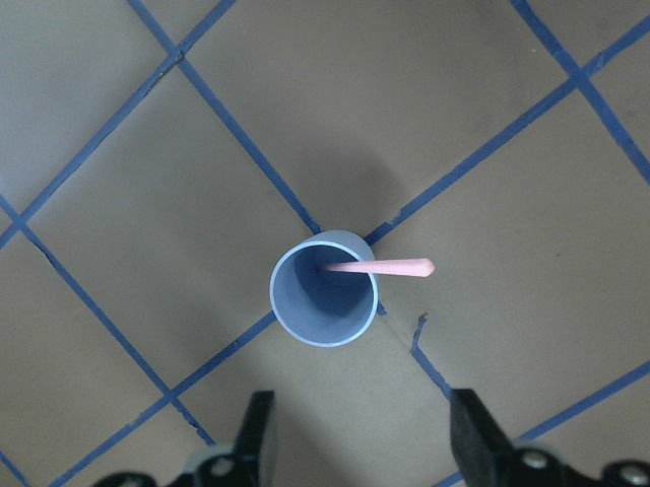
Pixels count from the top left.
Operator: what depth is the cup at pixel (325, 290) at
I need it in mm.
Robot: roughly 423mm
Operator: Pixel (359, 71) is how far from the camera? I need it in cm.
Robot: roughly 39.6cm
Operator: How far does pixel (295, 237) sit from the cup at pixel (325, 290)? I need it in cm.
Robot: roughly 5.7cm
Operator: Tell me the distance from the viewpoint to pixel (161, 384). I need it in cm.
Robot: roughly 49.6cm
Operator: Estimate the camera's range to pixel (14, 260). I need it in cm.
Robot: roughly 49.6cm
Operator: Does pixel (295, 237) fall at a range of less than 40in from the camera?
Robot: yes
